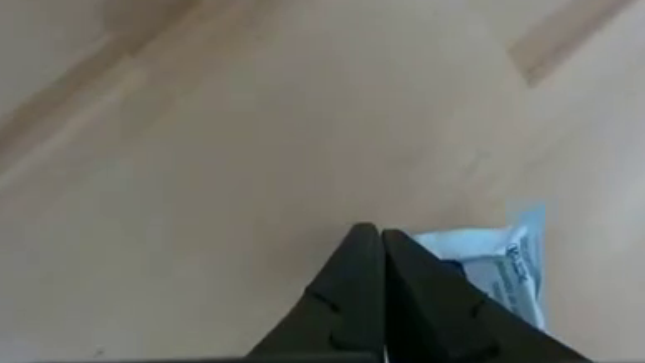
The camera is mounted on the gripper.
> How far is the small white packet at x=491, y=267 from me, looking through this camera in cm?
~12.3 centimetres.
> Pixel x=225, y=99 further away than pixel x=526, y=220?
No.
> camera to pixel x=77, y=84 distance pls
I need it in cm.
~9.9 centimetres.
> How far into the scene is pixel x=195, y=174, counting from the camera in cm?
~10.7 centimetres.
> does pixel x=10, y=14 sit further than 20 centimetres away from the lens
No.
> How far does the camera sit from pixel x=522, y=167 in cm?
~12.4 centimetres.
